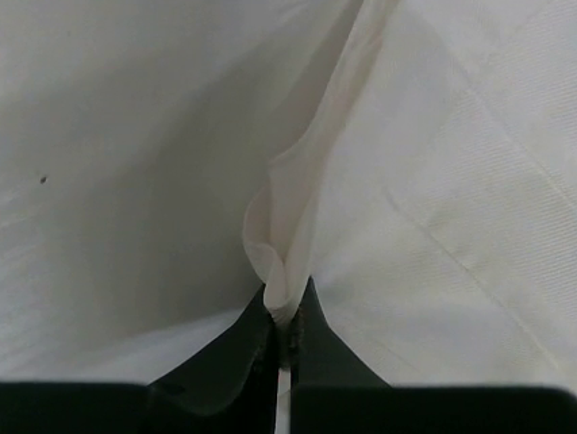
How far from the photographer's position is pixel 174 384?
0.076m

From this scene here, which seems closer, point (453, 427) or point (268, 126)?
point (453, 427)

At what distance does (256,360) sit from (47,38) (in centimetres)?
7.7

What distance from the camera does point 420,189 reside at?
0.522ft

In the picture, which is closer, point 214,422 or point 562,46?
point 214,422

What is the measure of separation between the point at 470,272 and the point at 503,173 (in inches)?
1.38

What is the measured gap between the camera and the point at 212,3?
0.118 m

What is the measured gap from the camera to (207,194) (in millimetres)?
134

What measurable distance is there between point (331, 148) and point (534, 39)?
75mm

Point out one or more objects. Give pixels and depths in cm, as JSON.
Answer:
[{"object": "clothing", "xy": [526, 166], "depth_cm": 17.4}]

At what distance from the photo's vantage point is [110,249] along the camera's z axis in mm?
130

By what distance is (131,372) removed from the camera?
0.145 m

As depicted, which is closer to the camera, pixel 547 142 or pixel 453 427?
pixel 453 427

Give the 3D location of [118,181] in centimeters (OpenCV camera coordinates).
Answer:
(-3.9, -0.8, 12.5)

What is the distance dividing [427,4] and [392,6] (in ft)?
0.039

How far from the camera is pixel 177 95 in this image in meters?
0.122

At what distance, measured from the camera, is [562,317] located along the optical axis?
0.205 meters

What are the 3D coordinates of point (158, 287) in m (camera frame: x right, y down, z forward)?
(-0.033, 0.018, 0.139)
